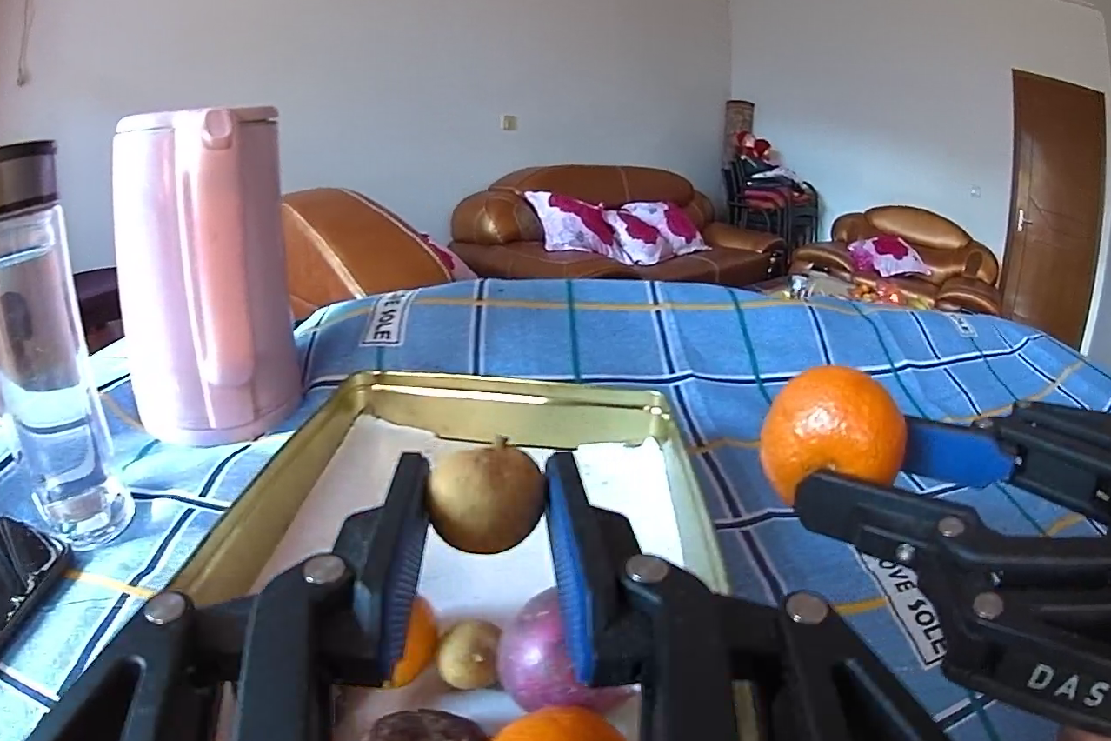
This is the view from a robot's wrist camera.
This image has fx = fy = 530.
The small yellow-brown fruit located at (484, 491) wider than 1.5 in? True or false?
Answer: False.
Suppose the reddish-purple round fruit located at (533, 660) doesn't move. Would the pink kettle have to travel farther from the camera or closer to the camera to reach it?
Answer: Closer.
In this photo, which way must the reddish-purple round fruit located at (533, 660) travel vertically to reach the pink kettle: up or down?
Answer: Up.
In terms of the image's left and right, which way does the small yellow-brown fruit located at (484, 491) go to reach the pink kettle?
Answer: Left.
